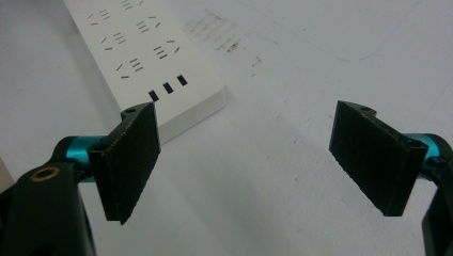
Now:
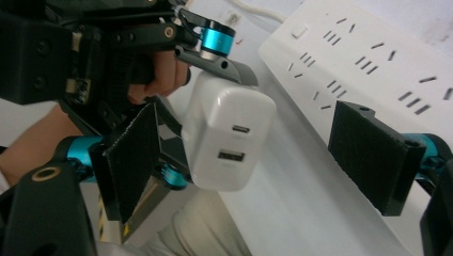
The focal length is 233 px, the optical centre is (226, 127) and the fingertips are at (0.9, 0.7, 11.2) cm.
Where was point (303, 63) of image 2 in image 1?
[101, 16]
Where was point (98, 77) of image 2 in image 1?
out of view
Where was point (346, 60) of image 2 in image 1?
[131, 21]
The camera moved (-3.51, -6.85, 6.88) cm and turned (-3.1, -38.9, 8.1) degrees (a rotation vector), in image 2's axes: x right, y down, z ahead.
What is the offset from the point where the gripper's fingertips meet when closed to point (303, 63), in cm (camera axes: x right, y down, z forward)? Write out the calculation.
Same point in image 1: (101, 16)
Lens distortion: small
Without the rotation = (101, 16) rotated by (3.1, 38.9, -8.1) degrees = (255, 21)
Parallax in x = 255 - 303 = -48 px
Pixels from centre = 255 - 226 = 29 px
Depth = (focal length · move right - pixels from centre · move ahead) / parallax = (233 · (-3.51) - 29 · 6.88) / (-48) = (-817.83 - 199.52) / (-48) = -1017.35 / (-48) = 21.2 cm
Right of the camera = (x - centre x) · depth / focal length = (303 - 226) · 21.2 / 233 = 7.0 cm
Down from the camera = (y - centre y) · depth / focal length = (63 - 127) · 21.2 / 233 = -5.8 cm
From the fingertips = (right, down, depth) - fingertips = (7.0, -5.8, 21.2) - (0.9, 0.7, 11.2) = (6.1, -6.5, 10.0) cm
Between the fingers? no
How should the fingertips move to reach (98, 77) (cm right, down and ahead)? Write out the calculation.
Same point in image 1: out of view, so can't triangulate
Depth ≈ 14.1 cm
Right of the camera = (x - centre x) · depth / focal length = (98 - 226) · 14.1 / 233 = -7.7 cm
Down from the camera = (y - centre y) · depth / focal length = (77 - 127) · 14.1 / 233 = -3.0 cm
From the fingertips = (right, down, depth) - fingertips = (-7.7, -3.0, 14.1) - (0.9, 0.7, 11.2) = (-8.6, -3.7, 2.9) cm
Between the fingers? no
